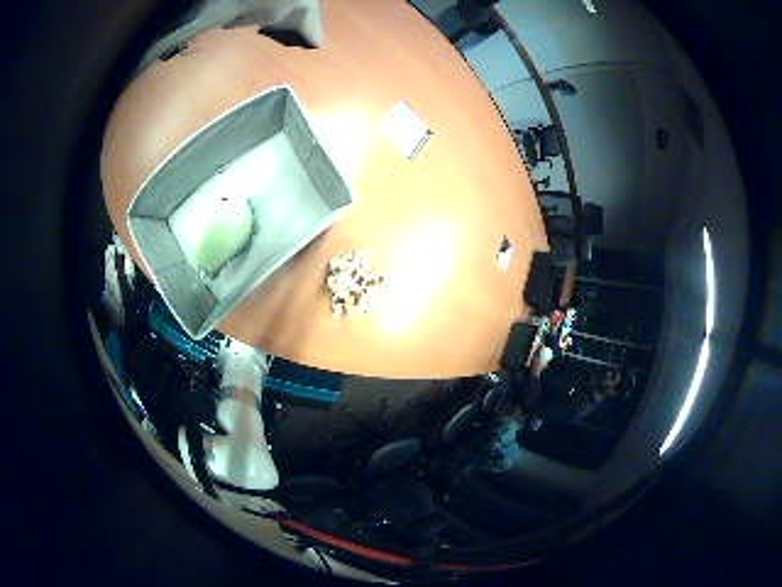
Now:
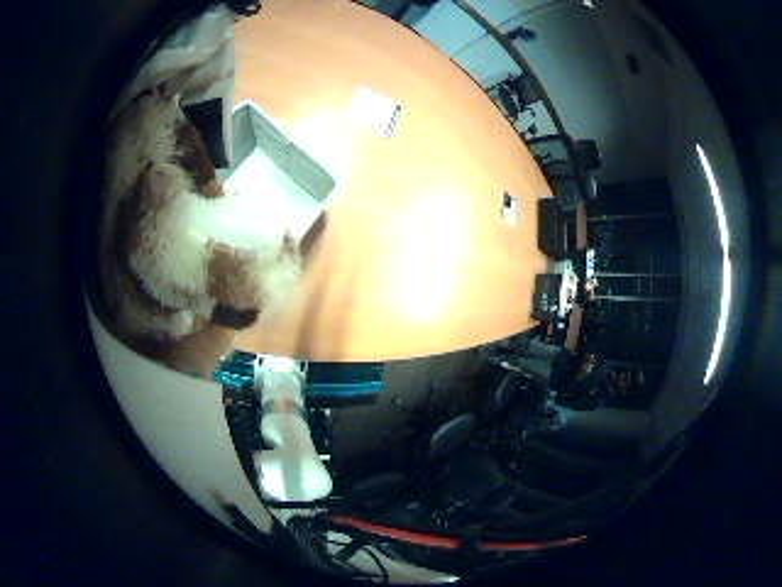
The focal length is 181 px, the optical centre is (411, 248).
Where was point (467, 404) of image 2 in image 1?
[416, 430]
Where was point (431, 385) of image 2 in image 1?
[384, 405]
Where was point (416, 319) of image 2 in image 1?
[389, 341]
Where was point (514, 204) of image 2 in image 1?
[510, 250]
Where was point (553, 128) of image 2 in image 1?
[566, 185]
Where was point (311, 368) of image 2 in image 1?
[275, 362]
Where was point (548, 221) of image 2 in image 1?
[538, 273]
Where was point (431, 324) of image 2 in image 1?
[402, 349]
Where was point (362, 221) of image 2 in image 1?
[363, 236]
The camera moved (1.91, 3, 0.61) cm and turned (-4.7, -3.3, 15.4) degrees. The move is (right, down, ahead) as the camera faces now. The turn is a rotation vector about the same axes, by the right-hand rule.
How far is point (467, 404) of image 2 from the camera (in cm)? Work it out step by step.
Match in image 1: (416, 430)
Lens distortion: too large to triangulate
Depth by eye: about 192.2 cm
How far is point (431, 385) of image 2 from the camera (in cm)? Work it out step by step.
Match in image 1: (384, 405)
Lens distortion: too large to triangulate
Depth by eye: about 153.3 cm
